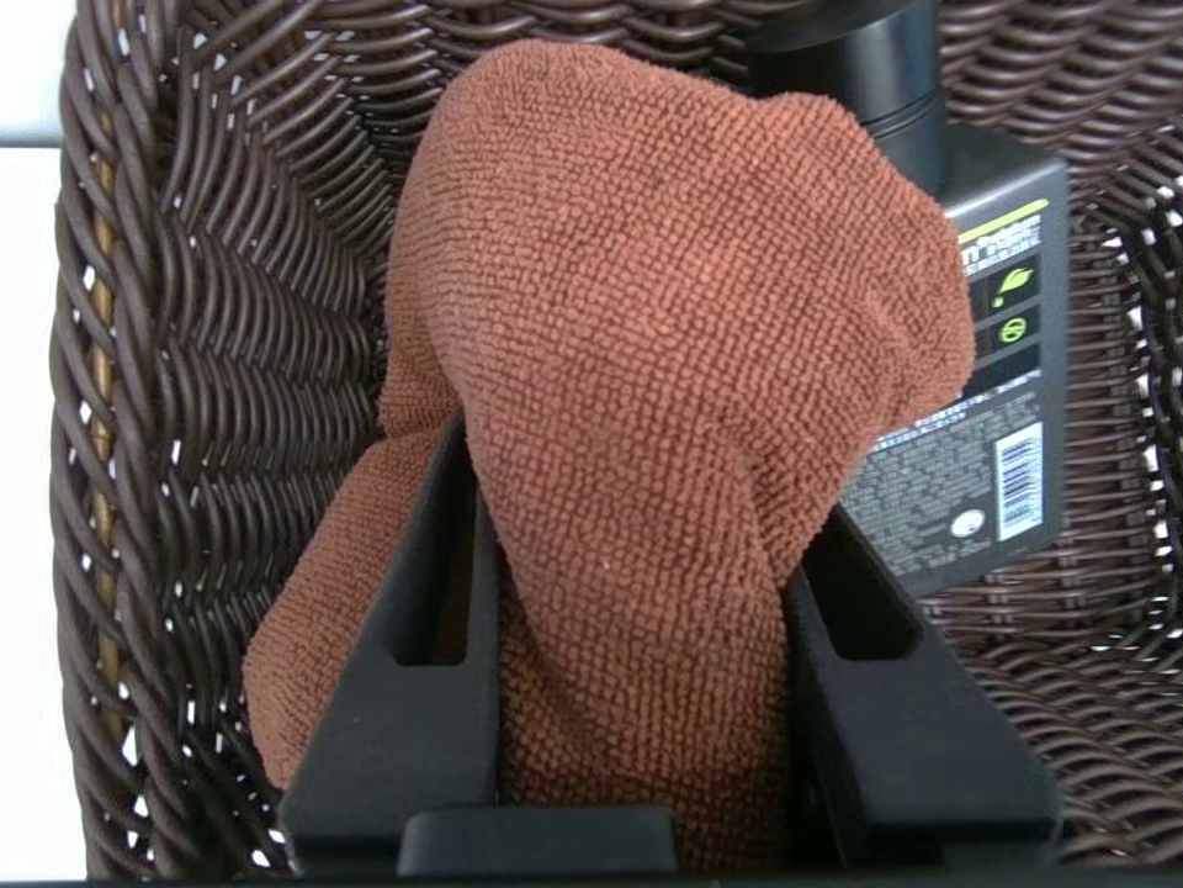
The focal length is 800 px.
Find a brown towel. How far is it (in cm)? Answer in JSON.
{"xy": [673, 369], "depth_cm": 7.3}
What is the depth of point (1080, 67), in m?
0.182
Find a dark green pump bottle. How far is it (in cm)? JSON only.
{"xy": [981, 407], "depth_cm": 16.4}
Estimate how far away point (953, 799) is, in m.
0.061
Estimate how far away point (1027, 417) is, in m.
0.168
